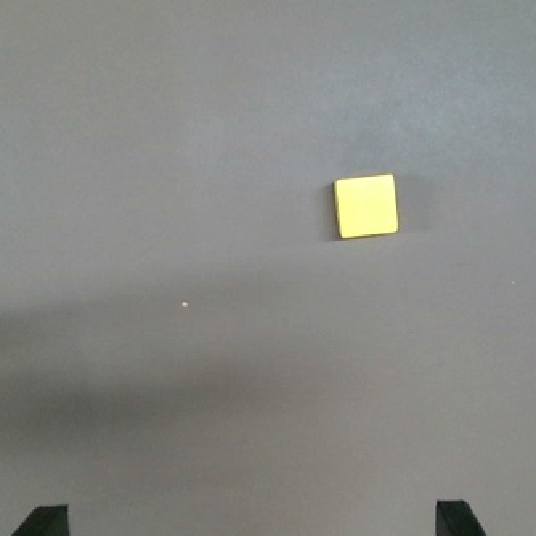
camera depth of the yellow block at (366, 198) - 52.8cm
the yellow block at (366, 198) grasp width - 4.9cm
